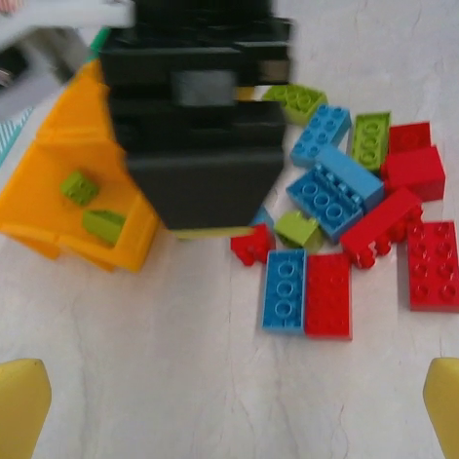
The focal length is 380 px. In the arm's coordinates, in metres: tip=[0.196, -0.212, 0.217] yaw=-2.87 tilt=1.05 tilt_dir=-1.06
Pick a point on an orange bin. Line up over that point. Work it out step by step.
Orange bin: pixel (64, 146)
Where the gripper would land: (353, 434)
Gap right in the picture: about -0.249 m
Gap up in the picture: about 0.282 m
Picture right, in the arm's axes = (cos(yaw), sin(yaw)) = (cos(-2.87), sin(-2.87)) = (-0.963, -0.268)
Picture up, in the arm's axes = (-sin(yaw), cos(yaw)) = (0.268, -0.963)
Move = gap right * picture right + gap up * picture up = -0.249 * (-0.963, -0.268) + 0.282 * (0.268, -0.963) = (0.315, -0.205) m
Goal = tip + move = (0.196, -0.212) + (0.315, -0.205) = (0.511, -0.417) m
Length of the move = sqrt(0.315^2 + (-0.205)^2) = 0.376 m
Lined up before moving (within 0.02 m)? 0.376 >= 0.02, so no
